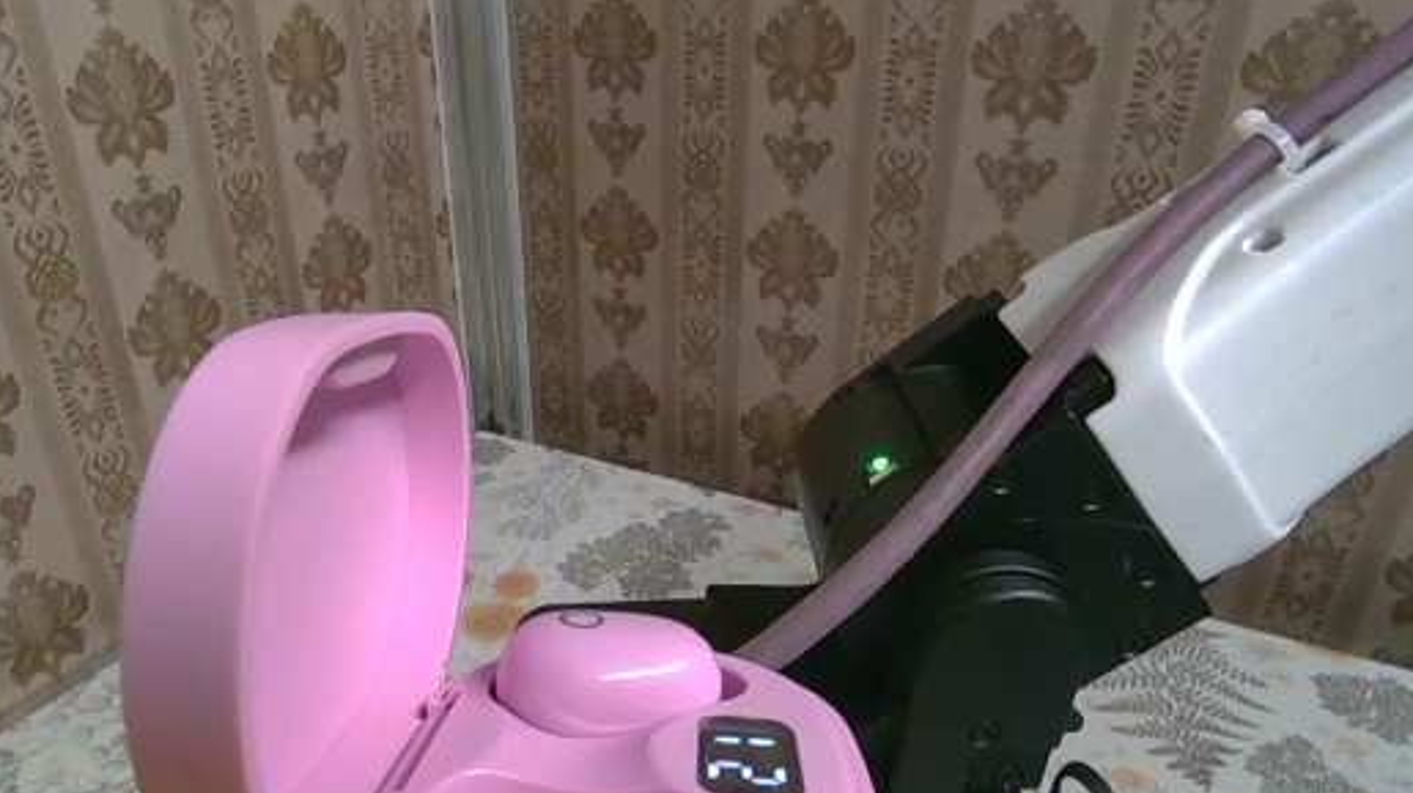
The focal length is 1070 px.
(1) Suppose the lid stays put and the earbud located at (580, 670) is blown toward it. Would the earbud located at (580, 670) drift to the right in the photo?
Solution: No.
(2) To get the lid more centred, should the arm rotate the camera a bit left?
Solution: Yes.
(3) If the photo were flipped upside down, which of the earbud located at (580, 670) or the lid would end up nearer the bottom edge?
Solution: The lid.
